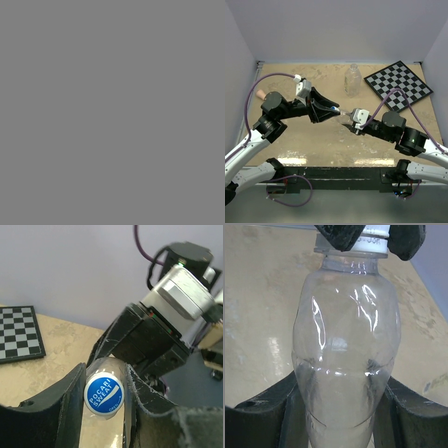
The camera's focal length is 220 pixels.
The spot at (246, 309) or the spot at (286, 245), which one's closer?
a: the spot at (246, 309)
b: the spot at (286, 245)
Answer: a: the spot at (246, 309)
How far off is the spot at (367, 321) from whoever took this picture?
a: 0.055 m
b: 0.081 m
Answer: b: 0.081 m
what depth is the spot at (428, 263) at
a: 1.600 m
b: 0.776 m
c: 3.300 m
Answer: b: 0.776 m
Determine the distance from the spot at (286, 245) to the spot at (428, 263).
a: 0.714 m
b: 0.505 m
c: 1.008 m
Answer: b: 0.505 m
